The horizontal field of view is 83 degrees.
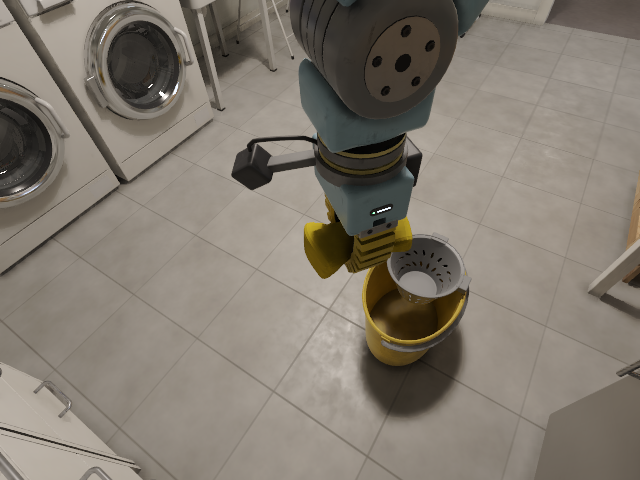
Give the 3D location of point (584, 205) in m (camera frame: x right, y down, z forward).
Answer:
(1.129, -0.147, 1.554)

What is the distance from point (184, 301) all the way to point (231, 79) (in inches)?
61.59

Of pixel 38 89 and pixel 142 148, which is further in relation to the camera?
pixel 142 148

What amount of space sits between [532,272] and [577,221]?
361mm

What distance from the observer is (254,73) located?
2.331 meters

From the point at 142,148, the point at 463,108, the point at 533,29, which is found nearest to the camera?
the point at 142,148

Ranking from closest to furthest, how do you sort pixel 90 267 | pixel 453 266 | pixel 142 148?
pixel 453 266, pixel 90 267, pixel 142 148

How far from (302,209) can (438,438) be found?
0.989 meters

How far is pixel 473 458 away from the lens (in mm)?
1010

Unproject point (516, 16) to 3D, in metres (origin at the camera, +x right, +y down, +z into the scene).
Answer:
(1.419, -1.614, 2.628)

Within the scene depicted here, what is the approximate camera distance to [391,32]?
16.8 cm

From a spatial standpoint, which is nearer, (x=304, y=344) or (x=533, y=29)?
(x=304, y=344)

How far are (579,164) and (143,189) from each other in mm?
2053

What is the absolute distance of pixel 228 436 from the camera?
1066 millimetres

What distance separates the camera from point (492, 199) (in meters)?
1.594

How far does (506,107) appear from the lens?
200.5 cm

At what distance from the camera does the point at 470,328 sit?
1239 millimetres

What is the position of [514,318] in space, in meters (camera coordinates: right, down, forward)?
(0.671, 0.271, 1.255)

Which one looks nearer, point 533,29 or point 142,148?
point 142,148

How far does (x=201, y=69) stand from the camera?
2.388m

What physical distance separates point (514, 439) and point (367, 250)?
1055 mm

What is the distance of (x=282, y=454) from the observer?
1.033 m

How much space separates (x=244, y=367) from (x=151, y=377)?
30.1cm
